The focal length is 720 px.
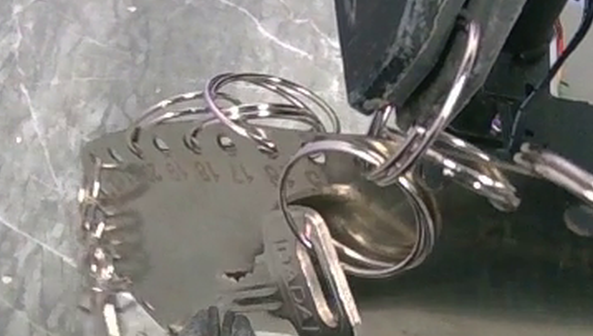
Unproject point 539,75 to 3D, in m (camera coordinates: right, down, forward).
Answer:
(0.168, -0.063, 0.517)

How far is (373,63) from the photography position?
95mm

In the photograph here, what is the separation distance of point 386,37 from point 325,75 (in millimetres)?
413

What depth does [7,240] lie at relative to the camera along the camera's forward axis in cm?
40.8

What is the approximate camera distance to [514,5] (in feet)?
0.304

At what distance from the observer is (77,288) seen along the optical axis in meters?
0.394

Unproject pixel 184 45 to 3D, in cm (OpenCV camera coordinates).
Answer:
(-7.9, -8.4, 50.8)

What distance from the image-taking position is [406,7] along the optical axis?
0.092 metres

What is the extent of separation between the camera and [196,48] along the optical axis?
1.665 ft

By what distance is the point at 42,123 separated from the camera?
0.459m

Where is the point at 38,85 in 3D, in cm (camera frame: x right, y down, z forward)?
(-17.3, -5.5, 47.7)

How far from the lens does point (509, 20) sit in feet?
0.304

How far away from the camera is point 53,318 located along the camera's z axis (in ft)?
1.259

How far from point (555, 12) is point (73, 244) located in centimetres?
34.2
